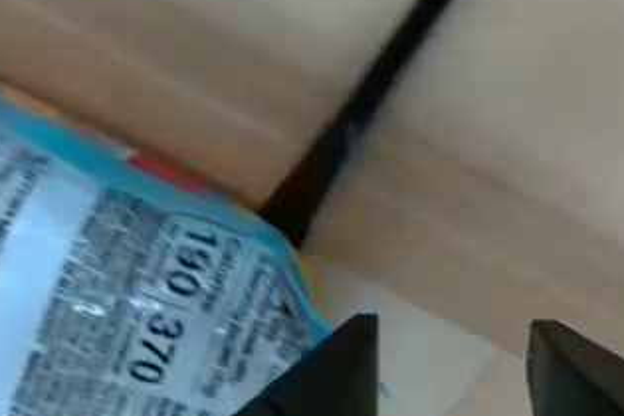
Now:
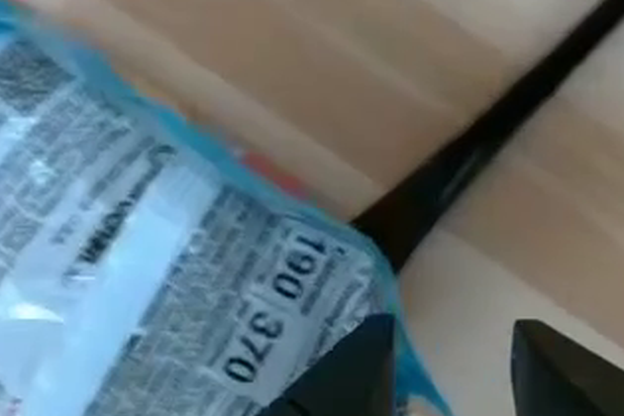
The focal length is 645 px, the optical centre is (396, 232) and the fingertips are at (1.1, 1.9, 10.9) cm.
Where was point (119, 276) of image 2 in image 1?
[9, 296]
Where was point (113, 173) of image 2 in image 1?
out of view
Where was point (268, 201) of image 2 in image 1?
[153, 200]
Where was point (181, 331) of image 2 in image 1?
[80, 342]
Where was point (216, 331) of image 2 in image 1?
[116, 337]
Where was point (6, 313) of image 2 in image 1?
out of view
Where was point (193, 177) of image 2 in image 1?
[68, 186]
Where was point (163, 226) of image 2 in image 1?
[45, 240]
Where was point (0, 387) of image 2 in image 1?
out of view
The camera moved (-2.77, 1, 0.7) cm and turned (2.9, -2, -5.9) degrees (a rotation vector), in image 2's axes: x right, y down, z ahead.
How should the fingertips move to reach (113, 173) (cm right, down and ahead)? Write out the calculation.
In image 1: out of view, so can't triangulate
Estimated depth: about 10.8 cm
Right of the camera = (x - centre x) * depth / focal length = (113 - 396) * 10.8 / 645 = -4.7 cm
Down from the camera = (y - centre y) * depth / focal length = (173 - 232) * 10.8 / 645 = -1.0 cm
Offset = (right, down, depth) - fingertips = (-4.7, -1.0, 10.8) - (1.1, 1.9, 10.9) = (-5.8, -2.9, -0.1) cm
Between the fingers? no
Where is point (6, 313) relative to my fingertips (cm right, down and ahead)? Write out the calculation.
In image 1: out of view, so can't triangulate
Estimated depth: about 10.6 cm
Right of the camera = (x - centre x) * depth / focal length = (6 - 396) * 10.6 / 645 = -6.4 cm
Down from the camera = (y - centre y) * depth / focal length = (313 - 232) * 10.6 / 645 = 1.3 cm
Offset = (right, down, depth) - fingertips = (-6.4, 1.3, 10.6) - (1.1, 1.9, 10.9) = (-7.5, -0.6, -0.3) cm
Between the fingers? no
